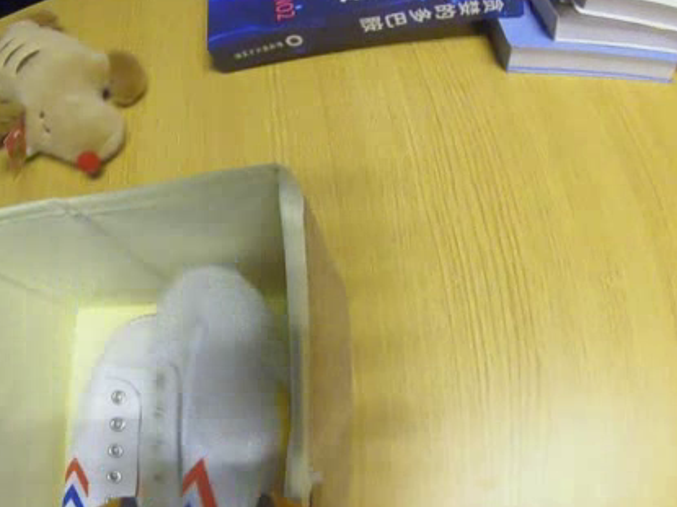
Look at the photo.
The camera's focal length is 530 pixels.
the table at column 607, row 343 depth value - 12.6 in
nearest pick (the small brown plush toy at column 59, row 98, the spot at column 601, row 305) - the spot at column 601, row 305
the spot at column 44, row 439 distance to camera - 11.7 in
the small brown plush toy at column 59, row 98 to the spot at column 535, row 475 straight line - 19.2 in
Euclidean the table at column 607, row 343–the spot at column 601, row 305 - 1.1 in
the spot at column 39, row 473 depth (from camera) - 11.2 in
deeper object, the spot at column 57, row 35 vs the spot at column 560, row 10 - the spot at column 57, row 35
